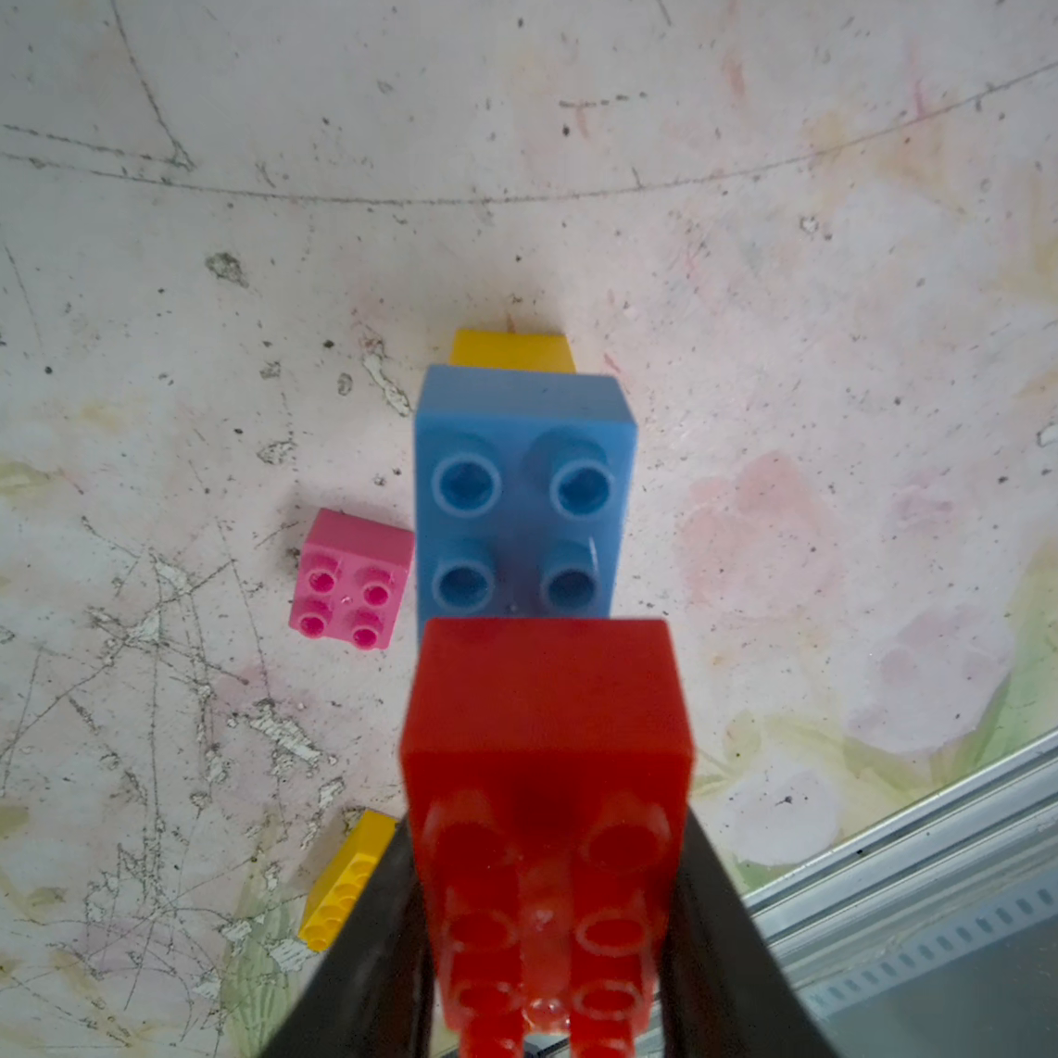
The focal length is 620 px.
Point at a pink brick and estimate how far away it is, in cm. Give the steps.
Location: (357, 554)
Opposite edges: (337, 637), (366, 520)
Apparent size = √((366 − 337)² + (637 − 520)²) = 121 px
Actual size ≈ 3.6 cm
Distance = focal length × actual size ÷ apparent size = 620 × 3.6 ÷ 121 = 18.4 cm
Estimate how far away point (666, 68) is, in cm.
15.0
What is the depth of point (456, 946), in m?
0.073
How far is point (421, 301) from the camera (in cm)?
17.2
